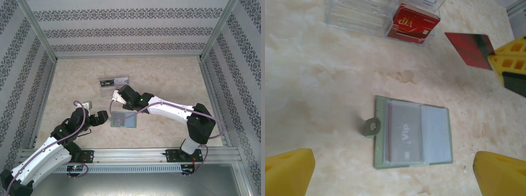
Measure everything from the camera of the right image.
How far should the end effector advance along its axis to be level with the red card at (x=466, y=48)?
In the gripper's forward direction, the gap from the tips to the red card at (x=466, y=48) measures 141 millimeters.
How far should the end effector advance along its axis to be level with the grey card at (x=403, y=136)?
In the gripper's forward direction, the gap from the tips to the grey card at (x=403, y=136) measures 127 millimeters.
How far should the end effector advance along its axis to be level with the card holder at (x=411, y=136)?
In the gripper's forward direction, the gap from the tips to the card holder at (x=411, y=136) measures 134 millimeters.
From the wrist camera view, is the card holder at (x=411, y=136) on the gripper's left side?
No.
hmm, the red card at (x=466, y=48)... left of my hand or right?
Aligning the TCP with the red card at (x=466, y=48) requires a shift to the right.
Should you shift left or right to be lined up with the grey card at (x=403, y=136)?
Compared with the jaws, the grey card at (x=403, y=136) is off to the right.
